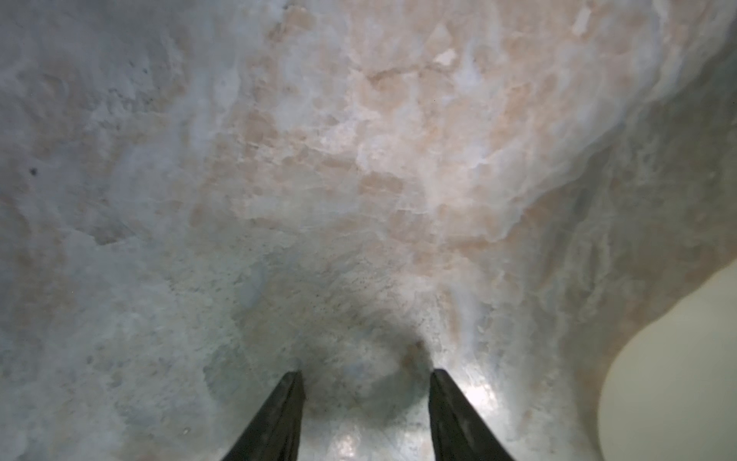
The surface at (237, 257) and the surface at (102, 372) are 6.4 cm apart.
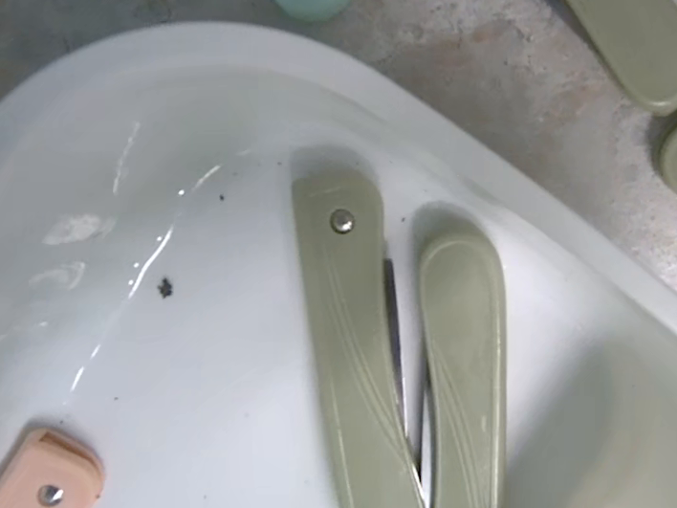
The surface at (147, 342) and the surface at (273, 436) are 4.0 cm apart.
